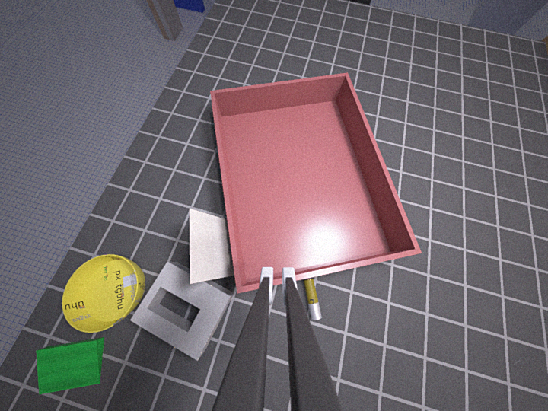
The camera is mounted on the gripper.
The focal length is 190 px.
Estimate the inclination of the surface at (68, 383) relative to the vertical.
76°
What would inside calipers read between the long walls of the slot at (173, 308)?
1.1 inches
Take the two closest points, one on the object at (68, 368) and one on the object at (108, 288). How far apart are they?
0.6 inches
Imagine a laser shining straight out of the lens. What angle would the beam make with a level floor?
73°
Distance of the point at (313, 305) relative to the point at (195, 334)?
6.0 inches
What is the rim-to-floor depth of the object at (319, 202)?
2.0 inches
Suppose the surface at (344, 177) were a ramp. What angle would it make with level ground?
0°
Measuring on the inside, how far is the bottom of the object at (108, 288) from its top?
0.9 inches
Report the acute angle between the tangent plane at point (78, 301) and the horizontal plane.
74°
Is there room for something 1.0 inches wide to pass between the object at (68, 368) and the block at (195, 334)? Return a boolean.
true
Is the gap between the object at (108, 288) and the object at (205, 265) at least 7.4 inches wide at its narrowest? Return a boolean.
false
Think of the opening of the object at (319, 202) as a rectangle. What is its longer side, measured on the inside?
11.4 inches
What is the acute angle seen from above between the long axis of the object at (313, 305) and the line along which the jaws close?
80°
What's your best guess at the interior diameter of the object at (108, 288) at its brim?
3.5 inches
